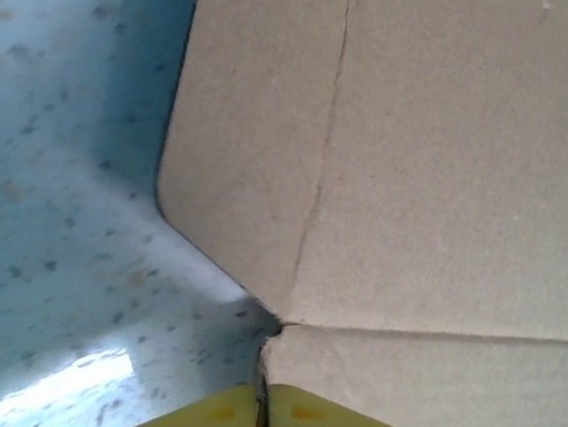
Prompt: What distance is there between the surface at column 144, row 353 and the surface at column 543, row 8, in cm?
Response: roughly 15.5 centimeters

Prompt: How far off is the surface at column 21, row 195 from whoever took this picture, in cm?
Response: roughly 9.3 centimeters

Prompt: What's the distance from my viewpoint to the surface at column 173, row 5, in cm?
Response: roughly 10.3 centimeters

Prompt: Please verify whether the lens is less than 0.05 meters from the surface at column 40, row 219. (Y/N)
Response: N

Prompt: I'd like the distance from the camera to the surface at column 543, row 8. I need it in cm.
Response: roughly 15.9 centimeters

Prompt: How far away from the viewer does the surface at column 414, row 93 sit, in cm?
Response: roughly 13.7 centimeters

